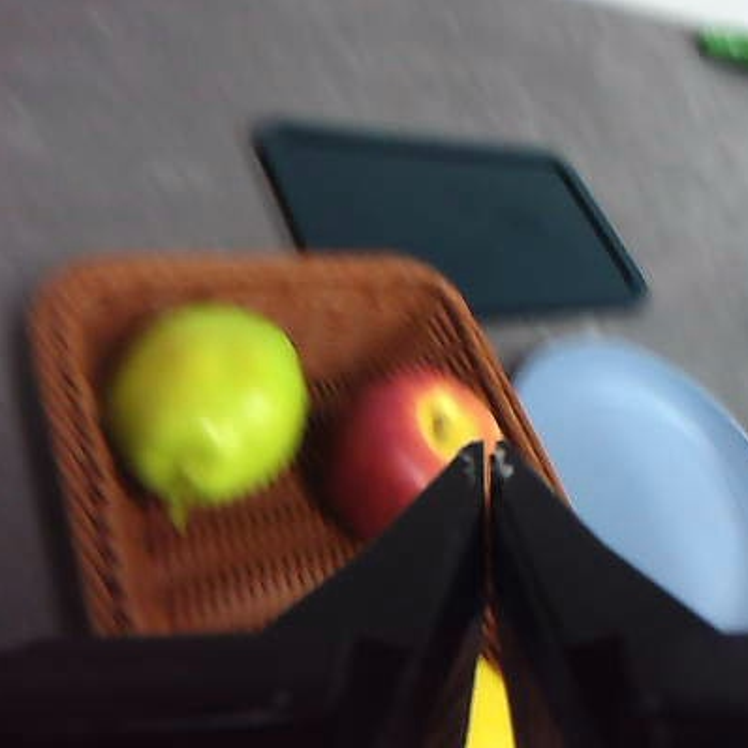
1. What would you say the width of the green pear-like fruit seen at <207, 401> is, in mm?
Approximately 73 mm.
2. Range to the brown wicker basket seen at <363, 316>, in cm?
Approximately 41.9 cm.
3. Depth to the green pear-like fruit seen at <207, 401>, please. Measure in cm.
Approximately 29.7 cm.
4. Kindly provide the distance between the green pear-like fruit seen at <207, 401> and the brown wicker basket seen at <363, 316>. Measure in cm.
Approximately 13.0 cm.
